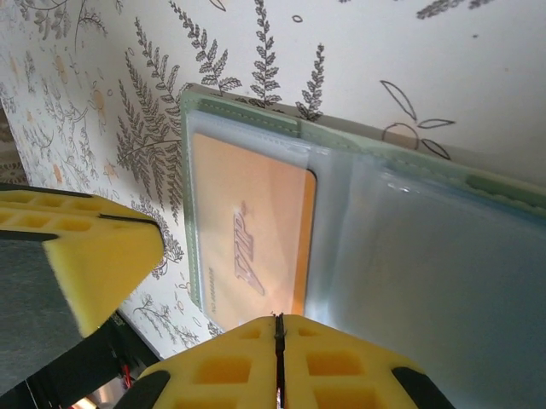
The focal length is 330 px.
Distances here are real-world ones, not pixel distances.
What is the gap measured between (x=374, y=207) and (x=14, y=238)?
100 mm

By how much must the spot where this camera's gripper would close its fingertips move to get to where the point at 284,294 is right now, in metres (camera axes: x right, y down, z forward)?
(0.002, -0.005, 0.019)

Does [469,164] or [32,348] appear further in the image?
[32,348]

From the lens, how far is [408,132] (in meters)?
0.074

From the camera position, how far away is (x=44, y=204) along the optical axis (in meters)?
0.128

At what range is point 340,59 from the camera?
0.262 feet

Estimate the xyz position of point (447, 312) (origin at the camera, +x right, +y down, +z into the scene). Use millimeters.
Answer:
(39, 24, 74)

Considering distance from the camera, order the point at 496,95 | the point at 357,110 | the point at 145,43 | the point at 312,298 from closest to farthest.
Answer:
the point at 496,95
the point at 357,110
the point at 312,298
the point at 145,43

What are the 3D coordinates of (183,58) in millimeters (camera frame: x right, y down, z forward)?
(-34, -54, 123)

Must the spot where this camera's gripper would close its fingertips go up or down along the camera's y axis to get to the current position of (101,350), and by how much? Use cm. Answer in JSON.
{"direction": "down", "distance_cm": 9.9}

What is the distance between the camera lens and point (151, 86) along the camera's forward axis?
5.73 inches

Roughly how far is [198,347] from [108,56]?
0.156 meters

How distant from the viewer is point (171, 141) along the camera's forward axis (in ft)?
0.488

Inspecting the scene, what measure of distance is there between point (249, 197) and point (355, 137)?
0.044m

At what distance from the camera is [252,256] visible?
12.0 cm

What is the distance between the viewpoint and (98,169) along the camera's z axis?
0.758 feet

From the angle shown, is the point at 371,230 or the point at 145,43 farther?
the point at 145,43

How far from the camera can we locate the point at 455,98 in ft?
0.215

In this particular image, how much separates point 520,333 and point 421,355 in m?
0.024

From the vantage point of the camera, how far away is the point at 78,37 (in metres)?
0.185

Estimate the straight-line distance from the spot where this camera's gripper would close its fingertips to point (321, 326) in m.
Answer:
0.017

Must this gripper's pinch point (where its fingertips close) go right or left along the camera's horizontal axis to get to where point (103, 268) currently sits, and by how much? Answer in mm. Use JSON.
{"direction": "left", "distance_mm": 58}

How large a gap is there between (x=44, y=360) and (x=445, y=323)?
0.120 m

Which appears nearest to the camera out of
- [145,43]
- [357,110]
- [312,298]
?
[357,110]

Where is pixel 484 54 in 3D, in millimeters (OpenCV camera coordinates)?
(38, -27, 60)

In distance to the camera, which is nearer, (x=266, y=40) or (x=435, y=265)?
(x=435, y=265)

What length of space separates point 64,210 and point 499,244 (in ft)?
0.446
